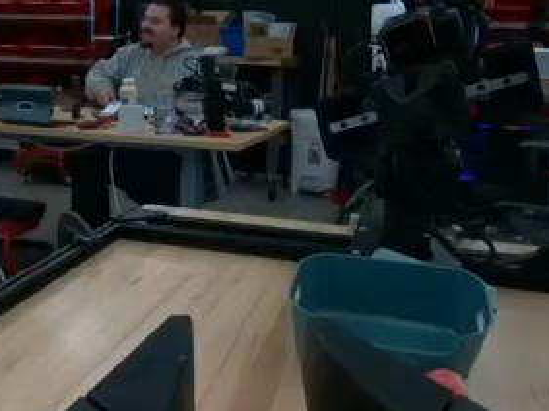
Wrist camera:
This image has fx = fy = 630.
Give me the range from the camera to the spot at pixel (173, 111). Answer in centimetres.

233 centimetres

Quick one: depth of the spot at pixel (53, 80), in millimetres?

4488 millimetres

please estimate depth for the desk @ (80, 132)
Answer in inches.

85 inches

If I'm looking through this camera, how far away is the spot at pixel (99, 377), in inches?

19 inches

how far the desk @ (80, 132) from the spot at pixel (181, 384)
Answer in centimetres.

221 centimetres

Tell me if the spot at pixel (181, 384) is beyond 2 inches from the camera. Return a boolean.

True

